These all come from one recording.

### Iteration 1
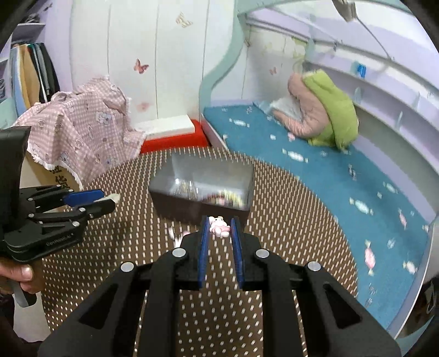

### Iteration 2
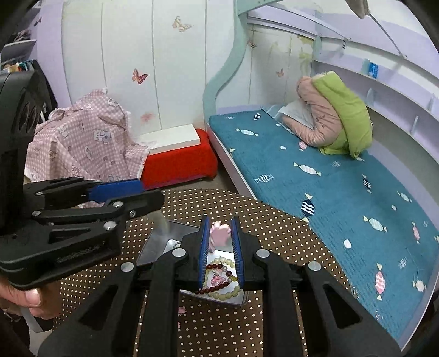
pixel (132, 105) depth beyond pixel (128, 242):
87.2cm.
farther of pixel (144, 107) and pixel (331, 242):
Pixel (144, 107).
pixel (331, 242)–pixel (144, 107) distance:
149.3cm.
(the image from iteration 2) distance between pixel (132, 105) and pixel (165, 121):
31.3cm.
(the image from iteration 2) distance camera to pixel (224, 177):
146.3cm.
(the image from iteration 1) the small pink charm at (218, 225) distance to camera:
13.2cm.
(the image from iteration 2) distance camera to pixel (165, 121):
132.5cm.
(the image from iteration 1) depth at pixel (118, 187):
31.1cm.
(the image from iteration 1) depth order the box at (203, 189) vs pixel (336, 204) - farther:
Pixel (336, 204).
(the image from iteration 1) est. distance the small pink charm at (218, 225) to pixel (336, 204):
79.2cm.
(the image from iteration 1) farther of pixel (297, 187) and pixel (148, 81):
Pixel (148, 81).
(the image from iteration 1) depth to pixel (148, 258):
21.1cm.
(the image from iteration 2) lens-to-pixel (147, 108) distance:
120.6cm.
